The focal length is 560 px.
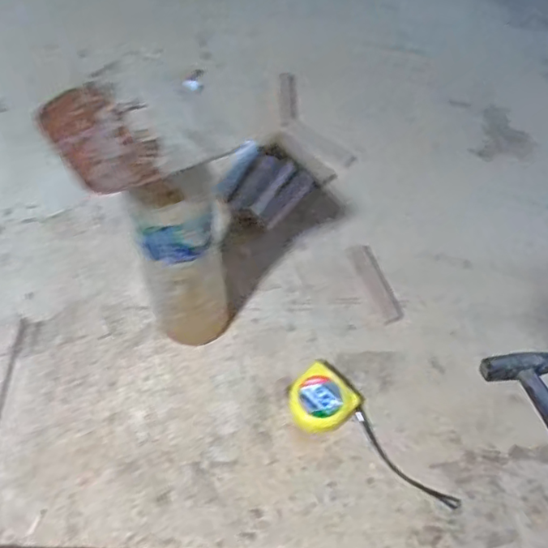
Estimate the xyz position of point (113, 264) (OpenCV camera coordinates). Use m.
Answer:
(-0.211, -0.012, 0.736)

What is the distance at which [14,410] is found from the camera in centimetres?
62.9

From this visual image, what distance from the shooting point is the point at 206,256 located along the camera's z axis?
0.561m

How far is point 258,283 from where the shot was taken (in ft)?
2.361

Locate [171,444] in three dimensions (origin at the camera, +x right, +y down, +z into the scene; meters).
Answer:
(-0.112, 0.187, 0.617)

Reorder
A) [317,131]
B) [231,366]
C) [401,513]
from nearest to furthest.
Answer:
[401,513], [231,366], [317,131]

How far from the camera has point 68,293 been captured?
0.720 m

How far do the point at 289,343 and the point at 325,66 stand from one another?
0.489 m

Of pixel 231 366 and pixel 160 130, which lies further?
pixel 231 366

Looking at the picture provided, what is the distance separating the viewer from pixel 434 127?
864mm

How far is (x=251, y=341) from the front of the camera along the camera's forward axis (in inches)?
27.10

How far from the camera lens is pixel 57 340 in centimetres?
68.3

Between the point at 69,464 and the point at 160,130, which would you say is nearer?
the point at 160,130

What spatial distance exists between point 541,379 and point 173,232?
454 millimetres

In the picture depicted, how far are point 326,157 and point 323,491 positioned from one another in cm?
47.5

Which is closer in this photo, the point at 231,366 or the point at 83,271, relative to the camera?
the point at 231,366

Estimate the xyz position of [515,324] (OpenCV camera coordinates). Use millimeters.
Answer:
(304, 64, 706)

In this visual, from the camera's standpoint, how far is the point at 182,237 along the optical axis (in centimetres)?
50.0

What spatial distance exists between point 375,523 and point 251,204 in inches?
16.52

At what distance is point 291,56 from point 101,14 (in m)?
0.380

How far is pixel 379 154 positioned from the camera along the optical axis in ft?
2.741

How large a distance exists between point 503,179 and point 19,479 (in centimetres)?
74.0

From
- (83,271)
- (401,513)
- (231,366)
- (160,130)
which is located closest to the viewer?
(160,130)
